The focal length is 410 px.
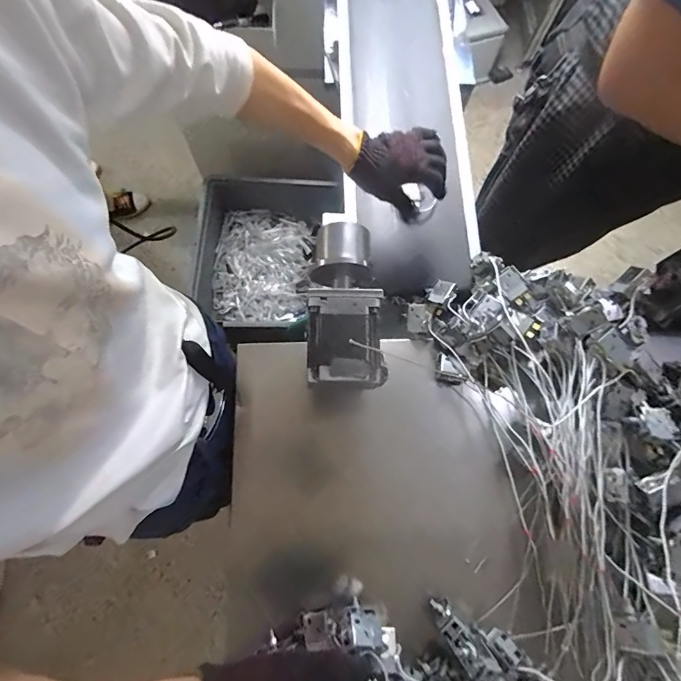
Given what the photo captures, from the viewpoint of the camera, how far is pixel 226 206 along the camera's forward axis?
1.182 metres

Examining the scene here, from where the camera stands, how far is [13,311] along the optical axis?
0.722 ft

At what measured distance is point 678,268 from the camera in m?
0.625

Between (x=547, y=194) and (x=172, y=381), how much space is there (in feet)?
2.608

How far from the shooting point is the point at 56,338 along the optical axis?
253 millimetres

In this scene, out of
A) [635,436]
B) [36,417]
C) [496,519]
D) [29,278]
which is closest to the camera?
[29,278]

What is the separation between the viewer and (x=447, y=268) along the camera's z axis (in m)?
0.765

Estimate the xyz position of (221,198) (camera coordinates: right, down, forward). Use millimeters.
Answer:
(-341, -408, 1187)

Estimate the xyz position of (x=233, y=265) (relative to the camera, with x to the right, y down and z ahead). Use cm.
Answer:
(-29.2, -20.3, 112.6)

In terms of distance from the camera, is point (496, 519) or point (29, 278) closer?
point (29, 278)

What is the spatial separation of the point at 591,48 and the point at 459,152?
0.807 feet

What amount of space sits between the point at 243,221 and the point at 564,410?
3.087ft

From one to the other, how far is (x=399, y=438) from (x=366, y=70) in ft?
2.549

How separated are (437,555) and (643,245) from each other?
72.89 inches

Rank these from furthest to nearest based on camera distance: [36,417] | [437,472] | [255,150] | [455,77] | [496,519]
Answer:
[255,150]
[455,77]
[437,472]
[496,519]
[36,417]

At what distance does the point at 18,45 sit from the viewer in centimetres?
23.9

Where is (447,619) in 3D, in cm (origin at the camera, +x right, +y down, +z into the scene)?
(13.1, 34.0, 50.5)

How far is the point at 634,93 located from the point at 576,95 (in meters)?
0.141

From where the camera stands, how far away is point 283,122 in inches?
21.44

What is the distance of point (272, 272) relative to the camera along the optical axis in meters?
1.135

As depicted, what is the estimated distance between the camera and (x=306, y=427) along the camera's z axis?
792 mm

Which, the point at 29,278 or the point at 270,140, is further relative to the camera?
the point at 270,140

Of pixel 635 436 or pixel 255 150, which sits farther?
pixel 255 150
